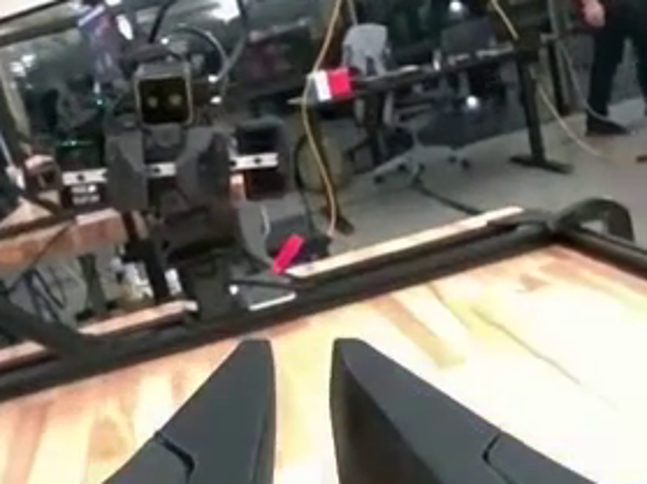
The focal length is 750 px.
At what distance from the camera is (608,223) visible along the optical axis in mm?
799

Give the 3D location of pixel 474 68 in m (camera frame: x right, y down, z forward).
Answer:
(0.922, -1.085, 4.876)

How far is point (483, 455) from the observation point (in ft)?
0.237

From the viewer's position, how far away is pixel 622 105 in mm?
5099

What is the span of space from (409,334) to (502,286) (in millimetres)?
120

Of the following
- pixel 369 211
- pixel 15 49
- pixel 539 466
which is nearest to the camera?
pixel 539 466

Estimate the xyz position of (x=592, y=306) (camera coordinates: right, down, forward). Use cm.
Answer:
(21.8, 5.3, 64.6)

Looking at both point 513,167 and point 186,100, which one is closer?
point 186,100

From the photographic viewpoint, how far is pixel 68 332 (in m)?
0.736

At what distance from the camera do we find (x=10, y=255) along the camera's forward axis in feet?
5.419

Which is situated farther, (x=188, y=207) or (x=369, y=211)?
(x=369, y=211)

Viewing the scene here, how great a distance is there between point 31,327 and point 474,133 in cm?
495.9

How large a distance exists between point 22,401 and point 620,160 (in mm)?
4561

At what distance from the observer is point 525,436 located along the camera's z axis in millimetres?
479

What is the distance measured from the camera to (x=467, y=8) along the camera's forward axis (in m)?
4.893

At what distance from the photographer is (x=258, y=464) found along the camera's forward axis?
2.81 inches

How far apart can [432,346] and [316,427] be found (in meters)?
0.141

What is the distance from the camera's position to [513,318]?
2.166 feet

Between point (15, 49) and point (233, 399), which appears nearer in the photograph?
point (233, 399)

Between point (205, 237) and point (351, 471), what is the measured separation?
0.658 meters

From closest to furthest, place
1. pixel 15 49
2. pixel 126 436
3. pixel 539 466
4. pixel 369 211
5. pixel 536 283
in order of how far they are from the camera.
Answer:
pixel 539 466, pixel 126 436, pixel 536 283, pixel 15 49, pixel 369 211

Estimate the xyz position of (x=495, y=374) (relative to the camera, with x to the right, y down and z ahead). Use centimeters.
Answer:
(12.3, 9.7, 56.8)

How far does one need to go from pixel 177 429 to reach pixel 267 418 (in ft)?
0.037
